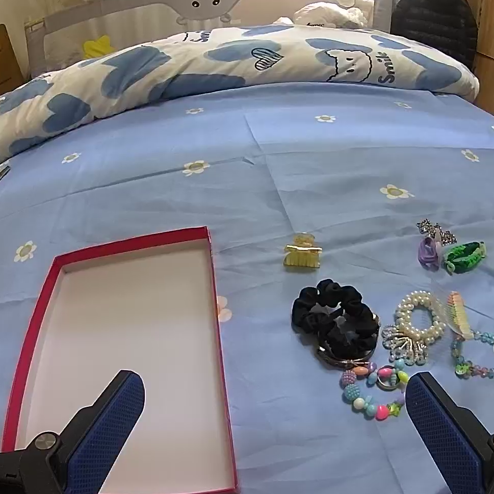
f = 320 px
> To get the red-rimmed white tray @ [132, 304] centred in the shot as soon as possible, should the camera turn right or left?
Left.
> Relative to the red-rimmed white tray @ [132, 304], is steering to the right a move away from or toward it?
Away from.
